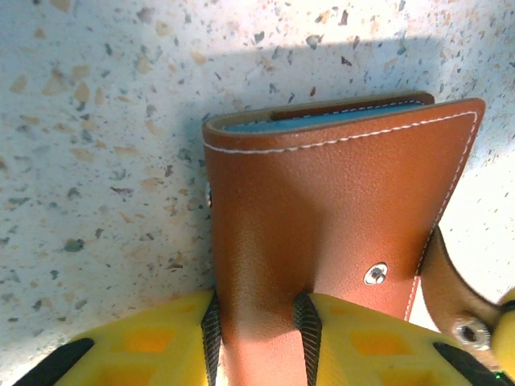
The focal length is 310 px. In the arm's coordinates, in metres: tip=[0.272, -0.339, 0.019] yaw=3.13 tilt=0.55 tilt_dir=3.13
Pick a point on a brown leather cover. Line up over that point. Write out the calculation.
Brown leather cover: at (319, 203)
Going straight down, the gripper lands at: (261, 307)
Error right in the image ≈ 0.011 m
Error up in the image ≈ 0.036 m
Image right, in the arm's axes = (cos(yaw), sin(yaw)) = (cos(3.13), sin(3.13)) = (-1.000, 0.012)
Image up, in the arm's axes = (-sin(yaw), cos(yaw)) = (-0.012, -1.000)
Move = error right × image right + error up × image up = 0.011 × (-1.000, 0.012) + 0.036 × (-0.012, -1.000) = (-0.011, -0.036) m
Target = tip + move = (0.272, -0.339) + (-0.011, -0.036) = (0.261, -0.375) m
Distance to move = √((-0.011)² + (-0.036)²) = 0.038 m
Lined up to begin with (within 0.02 m)? 0.038 ≥ 0.02, so no
